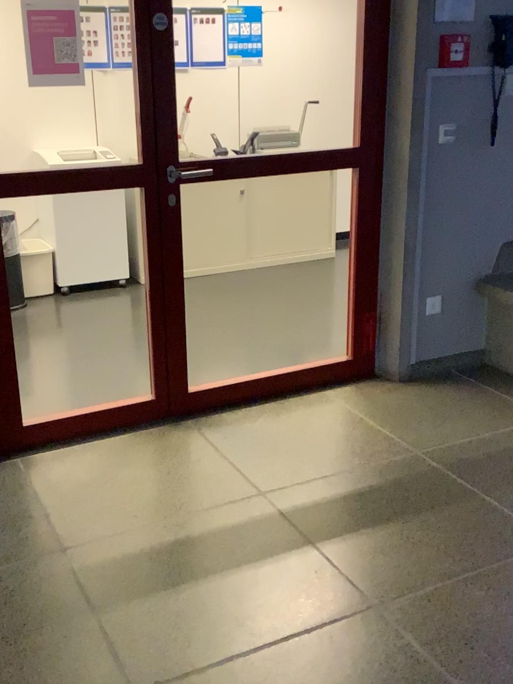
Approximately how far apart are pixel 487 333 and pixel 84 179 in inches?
83.5

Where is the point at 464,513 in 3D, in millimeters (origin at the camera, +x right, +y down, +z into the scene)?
(701, 578, 2738)

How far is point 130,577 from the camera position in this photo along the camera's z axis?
240cm

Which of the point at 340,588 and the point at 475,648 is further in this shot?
the point at 340,588

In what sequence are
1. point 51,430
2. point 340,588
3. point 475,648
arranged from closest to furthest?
1. point 475,648
2. point 340,588
3. point 51,430

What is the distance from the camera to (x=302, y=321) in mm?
4747

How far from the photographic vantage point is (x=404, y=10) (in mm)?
3288

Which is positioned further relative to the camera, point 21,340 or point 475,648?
point 21,340

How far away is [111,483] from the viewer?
2921 mm

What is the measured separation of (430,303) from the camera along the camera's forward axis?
3.83 metres

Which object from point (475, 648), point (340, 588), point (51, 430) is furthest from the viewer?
point (51, 430)

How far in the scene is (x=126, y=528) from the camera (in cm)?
265

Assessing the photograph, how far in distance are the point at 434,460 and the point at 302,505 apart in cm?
62

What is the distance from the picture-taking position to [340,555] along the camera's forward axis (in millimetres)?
2516

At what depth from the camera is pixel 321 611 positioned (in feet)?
7.42

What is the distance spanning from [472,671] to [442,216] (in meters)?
2.21

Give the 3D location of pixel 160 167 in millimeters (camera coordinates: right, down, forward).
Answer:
(-379, -684, 3095)

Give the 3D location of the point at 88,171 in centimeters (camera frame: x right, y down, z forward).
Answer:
(-63, -64, 296)

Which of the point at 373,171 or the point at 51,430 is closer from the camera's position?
the point at 51,430

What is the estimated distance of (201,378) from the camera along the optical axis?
379cm

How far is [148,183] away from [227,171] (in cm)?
36

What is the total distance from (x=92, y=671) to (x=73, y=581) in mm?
386

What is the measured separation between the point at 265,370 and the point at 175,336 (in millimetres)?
518
